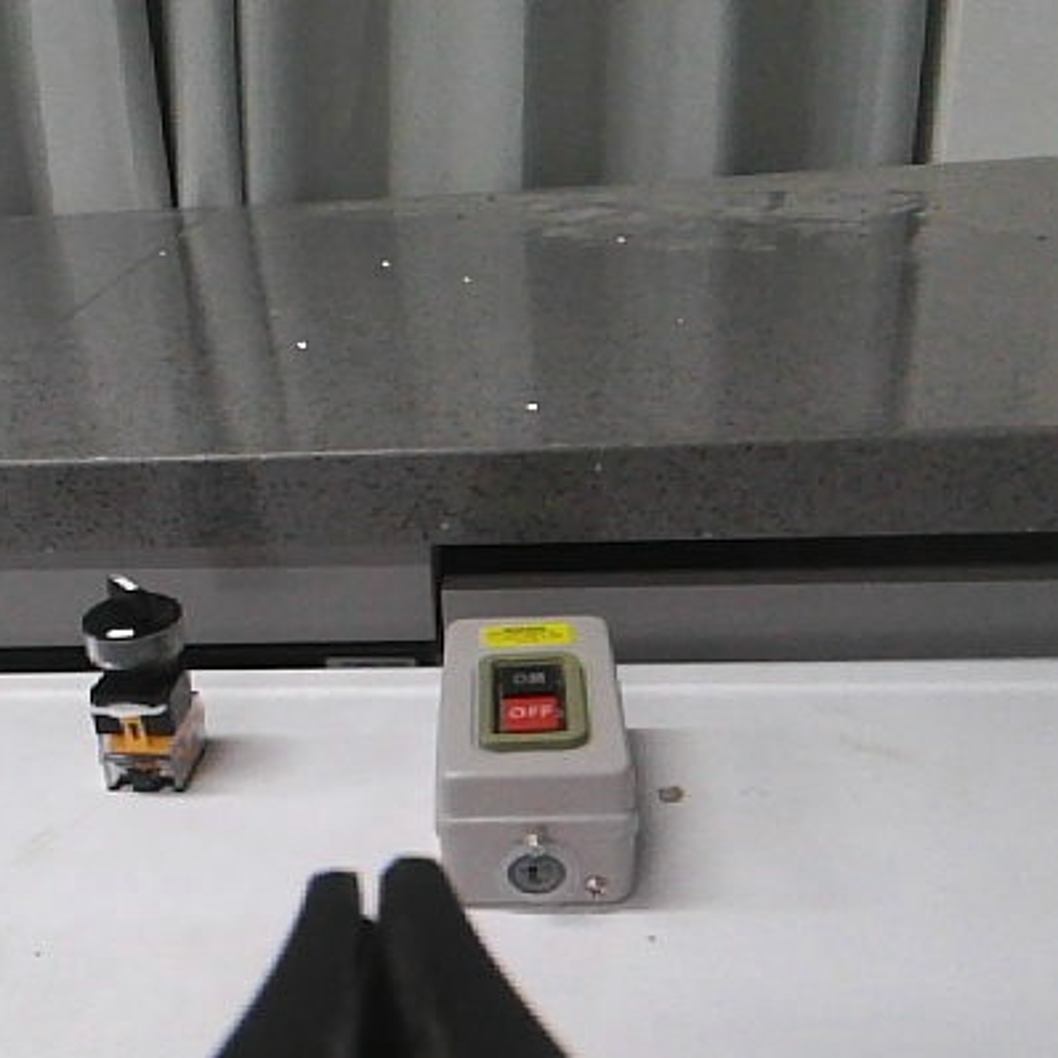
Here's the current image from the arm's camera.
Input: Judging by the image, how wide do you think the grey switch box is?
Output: Approx. 5.6 cm
